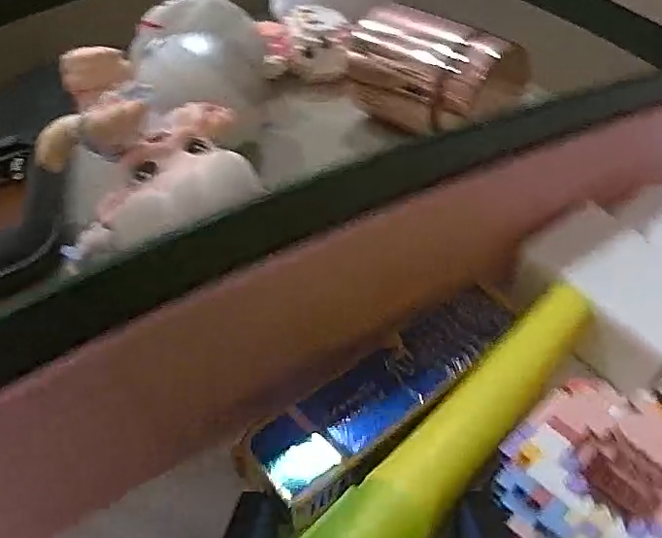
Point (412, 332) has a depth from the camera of 14.2 cm.
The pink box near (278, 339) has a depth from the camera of 12.4 cm.
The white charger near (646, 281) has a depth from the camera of 14.9 cm.
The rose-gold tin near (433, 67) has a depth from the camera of 19.1 cm.
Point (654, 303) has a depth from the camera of 14.3 cm.
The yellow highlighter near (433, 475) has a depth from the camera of 10.6 cm.
